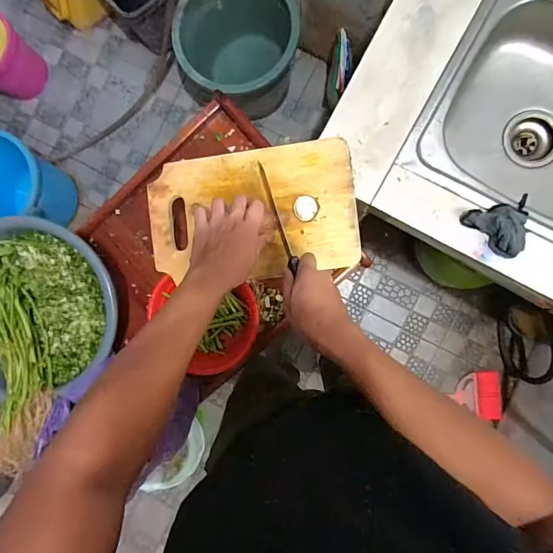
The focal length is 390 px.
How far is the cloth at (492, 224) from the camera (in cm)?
62.5
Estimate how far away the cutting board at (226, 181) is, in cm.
55.8
